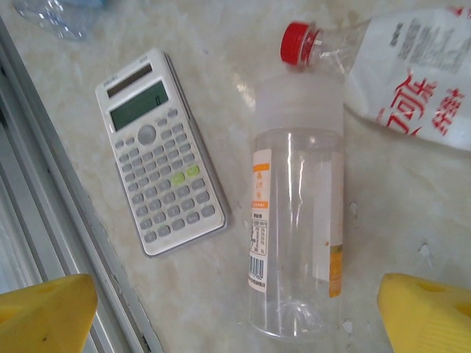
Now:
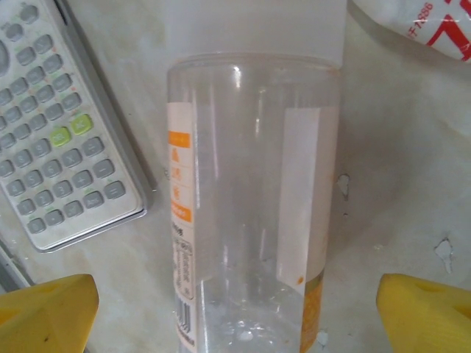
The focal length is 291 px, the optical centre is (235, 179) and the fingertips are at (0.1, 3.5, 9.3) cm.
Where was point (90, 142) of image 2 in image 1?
[196, 181]
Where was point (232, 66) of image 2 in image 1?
[289, 133]
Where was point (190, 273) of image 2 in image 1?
[265, 239]
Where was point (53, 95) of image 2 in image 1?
[178, 155]
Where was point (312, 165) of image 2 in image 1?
[330, 181]
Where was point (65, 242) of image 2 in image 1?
[167, 250]
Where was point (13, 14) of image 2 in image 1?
[163, 113]
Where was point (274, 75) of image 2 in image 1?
[309, 137]
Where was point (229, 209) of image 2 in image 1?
[288, 202]
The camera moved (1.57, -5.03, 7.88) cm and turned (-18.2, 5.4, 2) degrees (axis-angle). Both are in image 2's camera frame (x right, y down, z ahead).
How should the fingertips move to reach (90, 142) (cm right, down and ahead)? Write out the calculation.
In image 1: (196, 181)
Lens distortion: small
With the camera's turn undone = (196, 181) rotated by (18.2, -5.4, -2) degrees = (163, 87)
Shift in x = 163 − 90 = 73 px
Pixels from centre = 163 − 235 = -72 px
Depth = (focal length × move right − pixels from centre × move ahead) ÷ shift = (291 × 1.57 − (-72) × 7.88) ÷ 73 = (456.87 − (-567.36)) ÷ 73 = 1024.23 ÷ 73 = 14.0 cm
Right of the camera = (x − centre x) × depth ÷ focal length = (90 − 235) × 14.0 ÷ 291 = -7.0 cm
Down from the camera = (y − centre y) × depth ÷ focal length = (142 − 179) × 14.0 ÷ 291 = -1.8 cm
Offset = (right, down, depth) − fingertips = (-7.0, -1.8, 14.0) − (0.1, 3.5, 9.3) = (-7.1, -5.3, 4.7) cm
Would the fingertips close on that exact spot? no
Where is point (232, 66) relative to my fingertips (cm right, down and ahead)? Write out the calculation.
In image 1: (289, 133)
Lens distortion: small
With the camera's turn undone = (289, 133) rotated by (18.2, -5.4, -2) degrees = (262, 29)
Shift in y = 29 − 66 = -37 px
Pixels from centre = 29 − 179 = -150 px
Depth = (focal length × move down − pixels from centre × move ahead) ÷ shift = (291 × (-5.03) − (-150) × 7.88) ÷ (-37) = (-1463.73 − (-1182)) ÷ (-37) = -281.73 ÷ (-37) = 7.6 cm
Right of the camera = (x − centre x) × depth ÷ focal length = (232 − 235) × 7.6 ÷ 291 = -0.1 cm
Down from the camera = (y − centre y) × depth ÷ focal length = (66 − 179) × 7.6 ÷ 291 = -3.0 cm
Offset = (right, down, depth) − fingertips = (-0.1, -3.0, 7.6) − (0.1, 3.5, 9.3) = (-0.2, -6.5, -1.7) cm
Would the fingertips close on that exact spot? no
